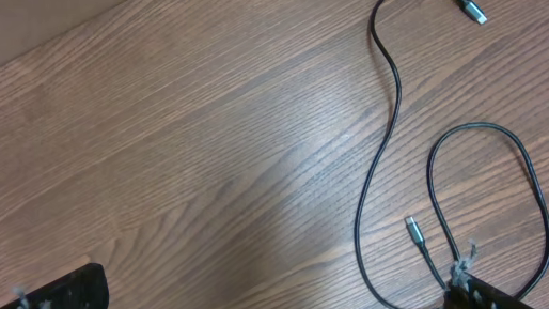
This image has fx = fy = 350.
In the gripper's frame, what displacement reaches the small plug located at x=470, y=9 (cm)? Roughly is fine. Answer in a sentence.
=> Using the gripper's own axes, the move from the fingertips to the small plug located at x=470, y=9 is 22 cm to the right, 6 cm up and 36 cm forward.
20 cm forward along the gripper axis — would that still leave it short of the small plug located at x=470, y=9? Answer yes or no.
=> yes
